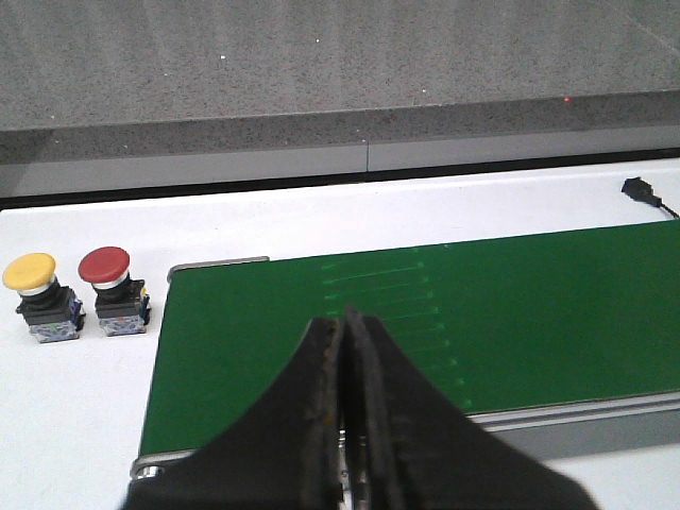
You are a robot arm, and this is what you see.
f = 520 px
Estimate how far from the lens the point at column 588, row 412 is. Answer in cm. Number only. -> 32.3
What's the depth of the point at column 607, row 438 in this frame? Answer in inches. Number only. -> 13.8
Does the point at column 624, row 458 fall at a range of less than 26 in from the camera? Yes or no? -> Yes
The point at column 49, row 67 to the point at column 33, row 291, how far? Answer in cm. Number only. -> 35.4
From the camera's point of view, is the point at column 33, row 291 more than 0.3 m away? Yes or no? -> Yes
